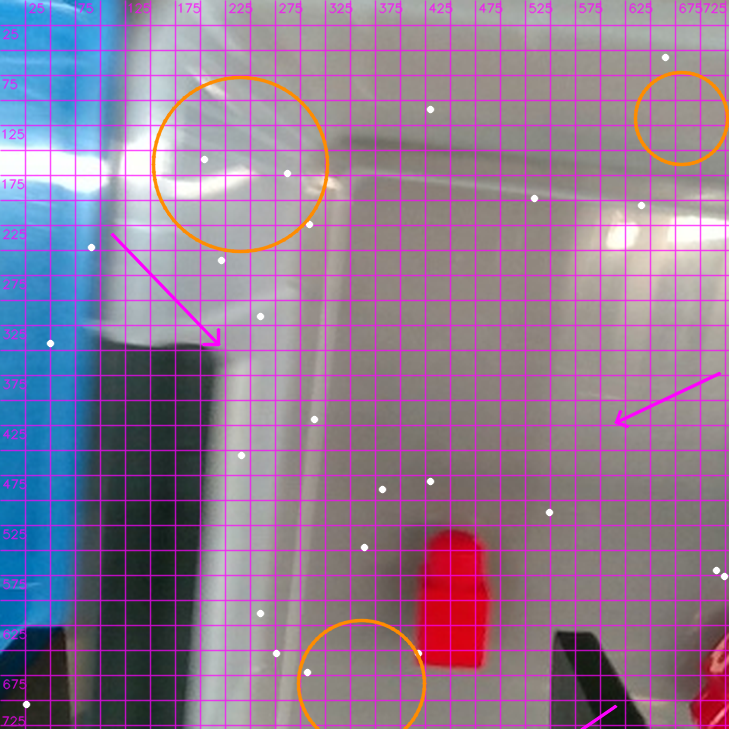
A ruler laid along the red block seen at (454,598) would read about 60mm.
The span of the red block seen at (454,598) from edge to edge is 32mm.
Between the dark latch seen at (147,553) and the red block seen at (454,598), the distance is 178mm.
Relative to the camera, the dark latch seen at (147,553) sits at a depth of 220mm.
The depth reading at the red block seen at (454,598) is 360mm.
